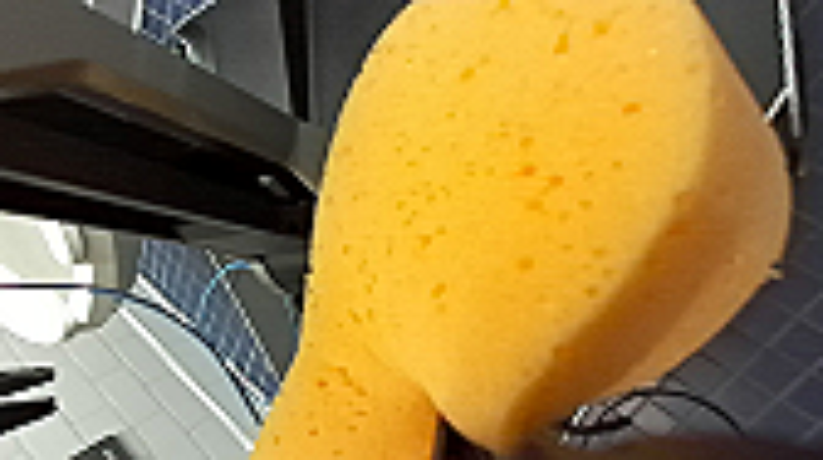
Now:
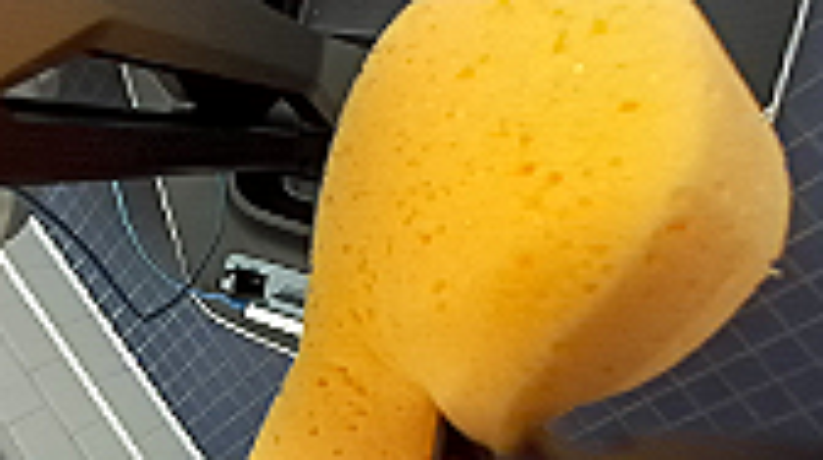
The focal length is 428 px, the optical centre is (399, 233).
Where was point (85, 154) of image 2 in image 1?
moved
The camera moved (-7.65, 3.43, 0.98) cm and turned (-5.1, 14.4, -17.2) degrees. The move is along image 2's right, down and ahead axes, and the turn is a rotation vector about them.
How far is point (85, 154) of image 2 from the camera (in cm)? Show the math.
Match in image 1: it moved, so can't triangulate
Estimated depth ≈ 14.0 cm
